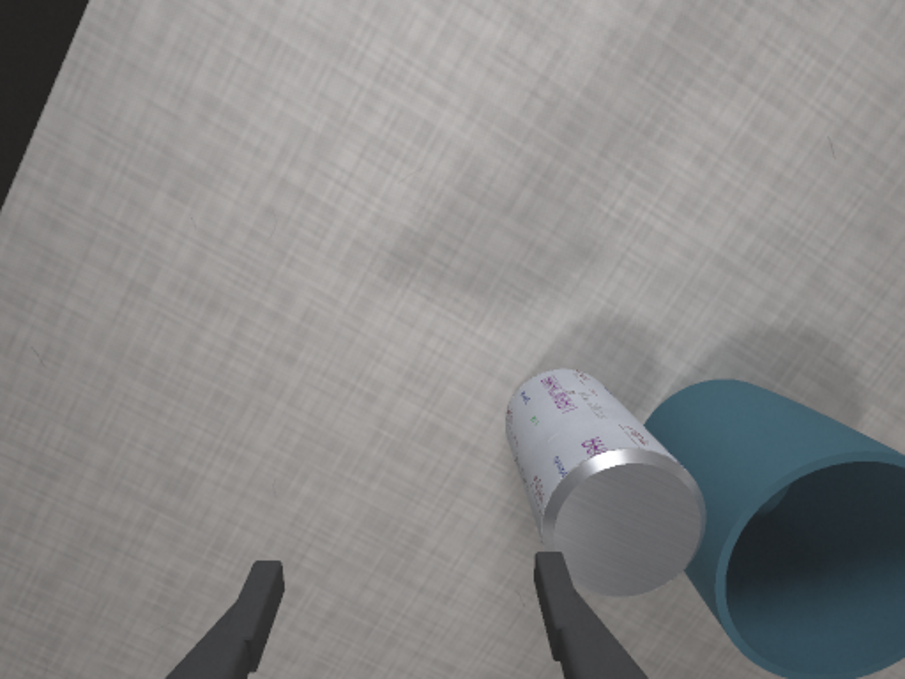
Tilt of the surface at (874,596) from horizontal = 90 deg
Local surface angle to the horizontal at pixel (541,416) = 90 deg
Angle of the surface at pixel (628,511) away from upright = 90 deg
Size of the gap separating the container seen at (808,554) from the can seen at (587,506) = 0.5in
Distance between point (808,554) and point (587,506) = 7.2in
